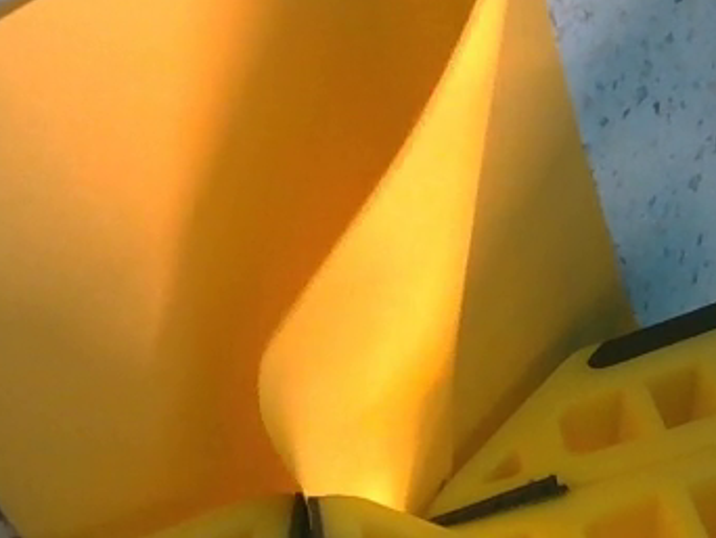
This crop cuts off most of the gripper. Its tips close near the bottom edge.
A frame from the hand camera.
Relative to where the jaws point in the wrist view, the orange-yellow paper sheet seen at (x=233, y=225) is 3.3 cm up.
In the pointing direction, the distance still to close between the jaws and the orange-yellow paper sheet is 1.3 cm.
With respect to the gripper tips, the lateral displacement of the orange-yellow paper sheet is 0.8 cm to the left.
